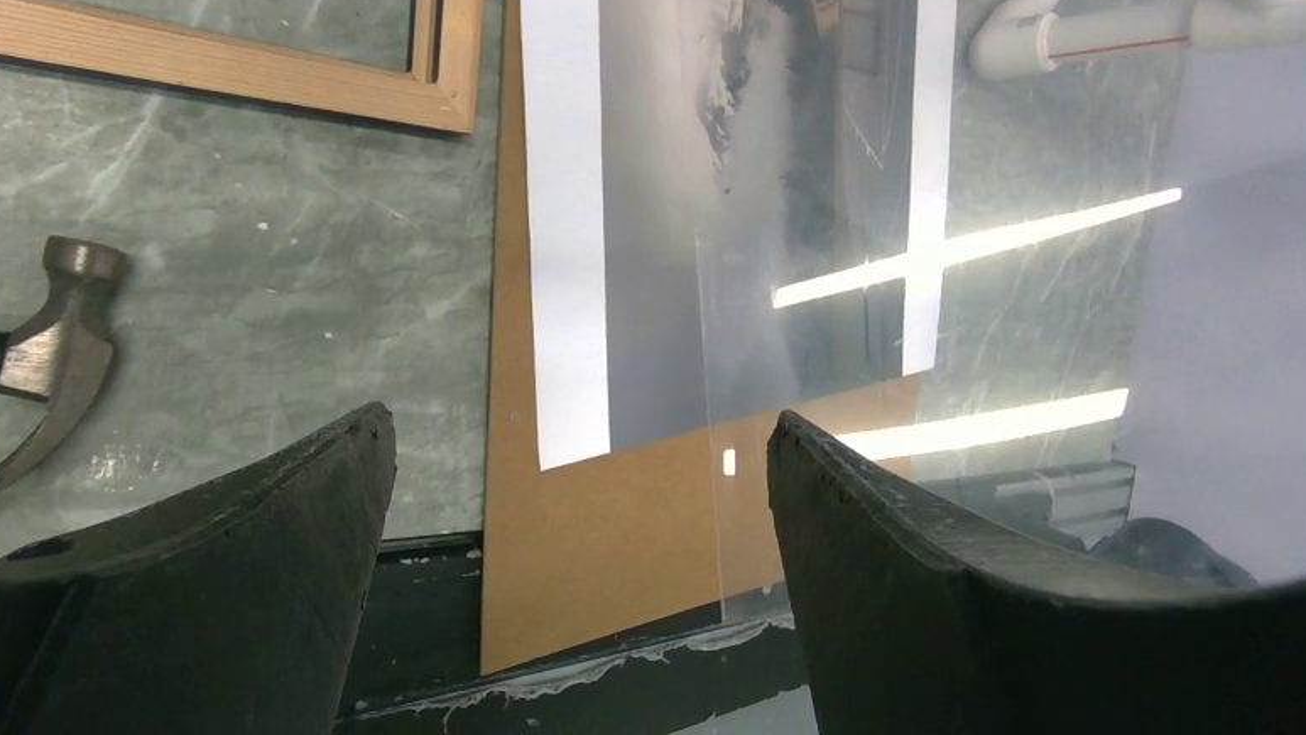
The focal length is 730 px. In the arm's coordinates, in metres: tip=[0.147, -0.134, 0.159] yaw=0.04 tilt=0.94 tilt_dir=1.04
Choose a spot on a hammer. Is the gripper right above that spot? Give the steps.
Hammer: pixel (43, 362)
Spot straight below the gripper: (352, 331)
Gap right in the picture ~ -0.092 m
Gap up in the picture ~ 0.000 m
Picture right, in the arm's axes = (cos(yaw), sin(yaw)) = (cos(0.04), sin(0.04)) = (0.999, 0.040)
Picture up, in the arm's axes = (-sin(yaw), cos(yaw)) = (-0.040, 0.999)
Move = gap right * picture right + gap up * picture up = -0.092 * (0.999, 0.040) + 0.000 * (-0.040, 0.999) = (-0.092, -0.004) m
Target = tip + move = (0.147, -0.134) + (-0.092, -0.004) = (0.055, -0.138) m
Distance to move = sqrt((-0.092)**2 + (-0.004)**2) = 0.092 m
Lined up (within 0.02 m)? 0.092 >= 0.02, so no
